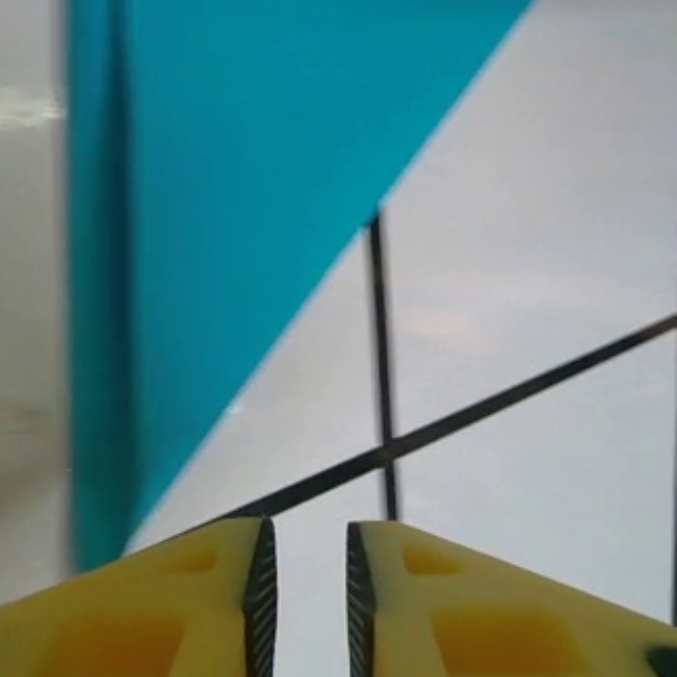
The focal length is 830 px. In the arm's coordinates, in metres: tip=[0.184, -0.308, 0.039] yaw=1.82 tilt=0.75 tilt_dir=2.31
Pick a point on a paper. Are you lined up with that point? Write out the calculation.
Paper: at (263, 65)
Going straight down, the gripper lands at: (173, 473)
Gap right in the image ≈ 0.015 m
Gap up in the image ≈ 0.057 m
Image right, in the arm's axes = (cos(yaw), sin(yaw)) = (cos(1.82), sin(1.82)) = (-0.247, 0.969)
Image up, in the arm's axes = (-sin(yaw), cos(yaw)) = (-0.969, -0.247)
Move = gap right × image right + gap up × image up = 0.015 × (-0.247, 0.969) + 0.057 × (-0.969, -0.247) = (-0.059, 0.000) m
Target = tip + move = (0.184, -0.308) + (-0.059, 0.000) = (0.125, -0.308) m
Distance to move = √((-0.059)² + 0.000²) = 0.059 m
Lined up (within 0.02 m)? 0.059 ≥ 0.02, so no
